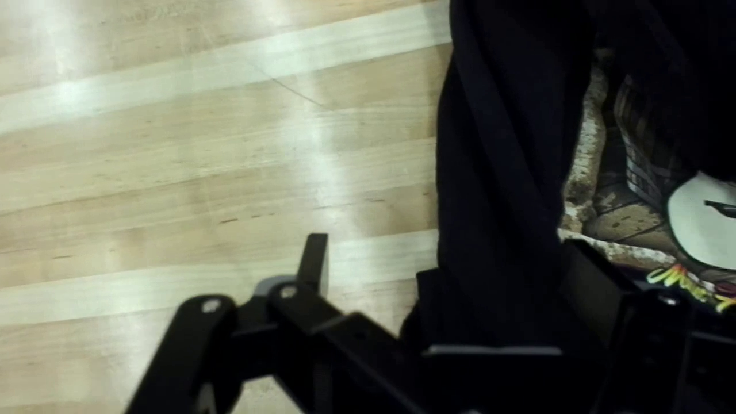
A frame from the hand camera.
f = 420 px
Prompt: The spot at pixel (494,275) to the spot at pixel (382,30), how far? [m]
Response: Approximately 0.157 m

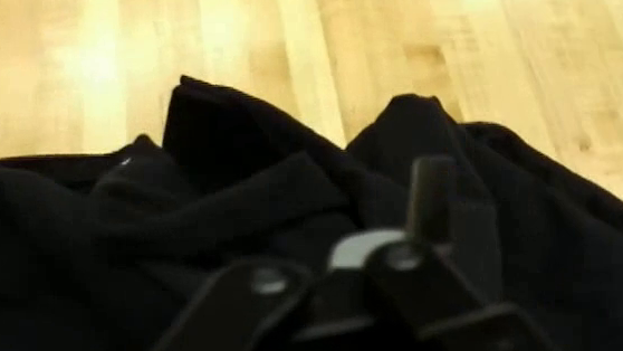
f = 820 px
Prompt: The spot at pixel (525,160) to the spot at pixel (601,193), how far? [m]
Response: Approximately 0.053 m

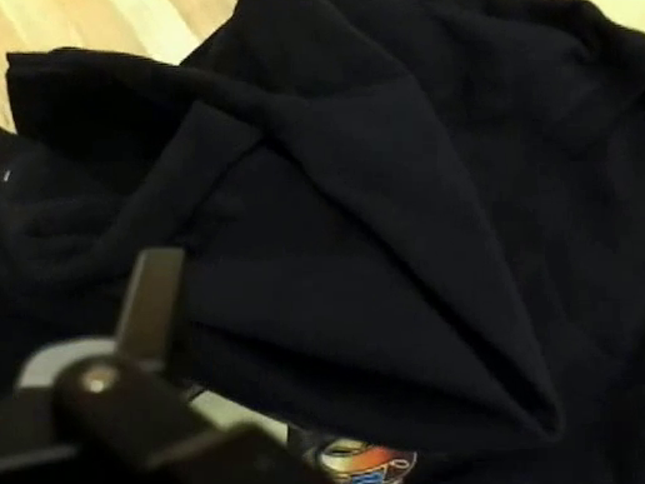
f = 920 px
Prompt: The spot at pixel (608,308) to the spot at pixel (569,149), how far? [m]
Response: Approximately 0.082 m

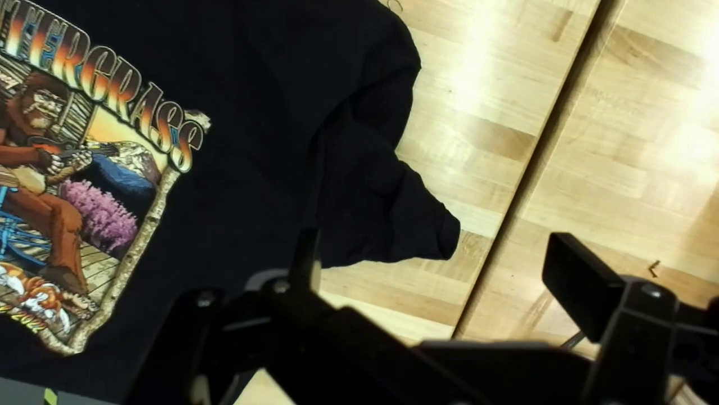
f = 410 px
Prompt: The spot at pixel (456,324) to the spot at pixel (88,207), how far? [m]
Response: Approximately 0.384 m

